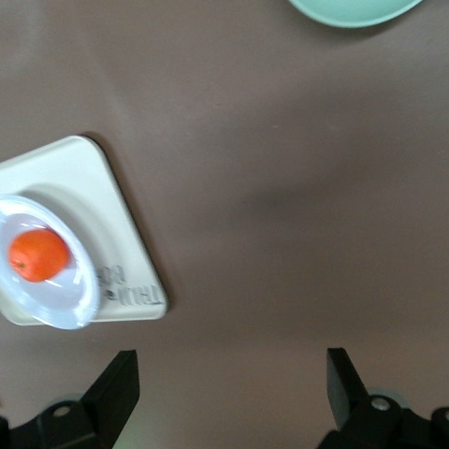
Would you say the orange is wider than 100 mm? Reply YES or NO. NO
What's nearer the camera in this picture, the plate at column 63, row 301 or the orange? The orange
